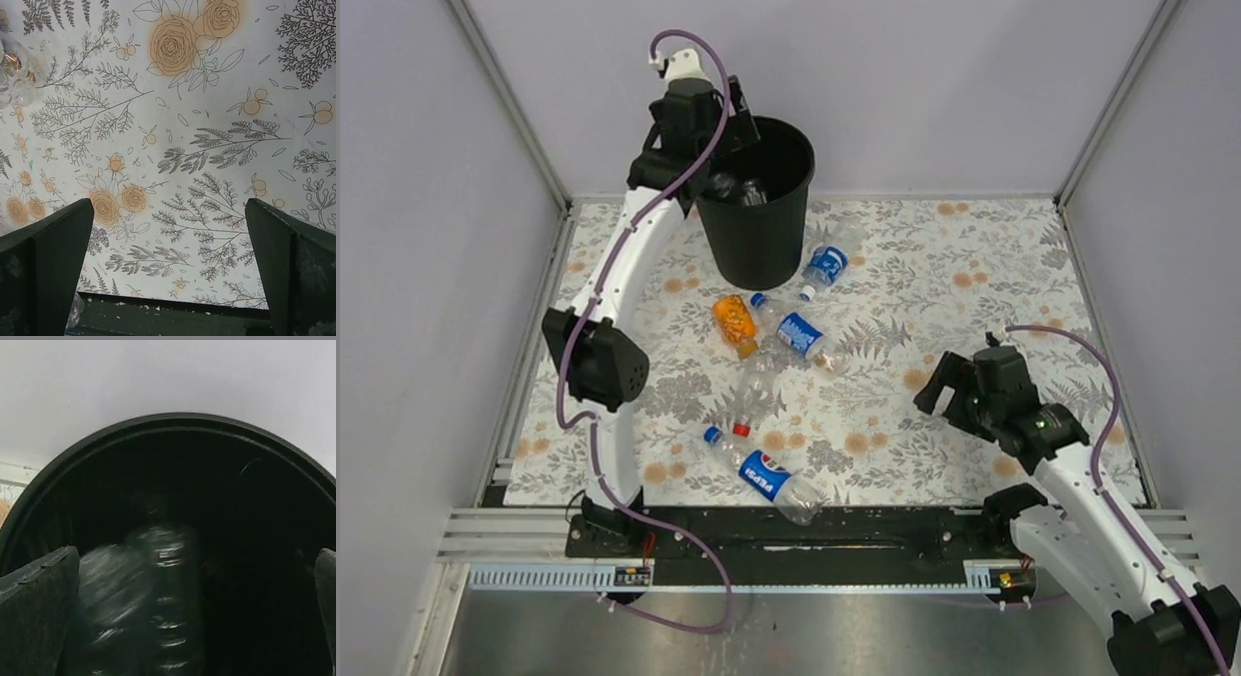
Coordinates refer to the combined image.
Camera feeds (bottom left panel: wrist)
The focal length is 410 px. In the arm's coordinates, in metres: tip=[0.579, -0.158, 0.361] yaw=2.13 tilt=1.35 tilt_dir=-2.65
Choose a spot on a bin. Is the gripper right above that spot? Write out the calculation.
Bin: pixel (281, 491)
Where the gripper would land: (103, 658)
Offset right in the image ~ 0.095 m
Offset up in the image ~ 0.096 m
Image right, in the arm's axes = (cos(yaw), sin(yaw)) = (cos(2.13), sin(2.13)) = (-0.531, 0.848)
Image up, in the arm's axes = (-sin(yaw), cos(yaw)) = (-0.848, -0.531)
Move = offset right * image right + offset up * image up = 0.095 * (-0.531, 0.848) + 0.096 * (-0.848, -0.531) = (-0.132, 0.030) m
Target = tip + move = (0.579, -0.158) + (-0.132, 0.030) = (0.447, -0.128) m
Distance to move = sqrt((-0.132)**2 + 0.030**2) = 0.135 m
Lined up (within 0.02 m)? 0.135 >= 0.02, so no
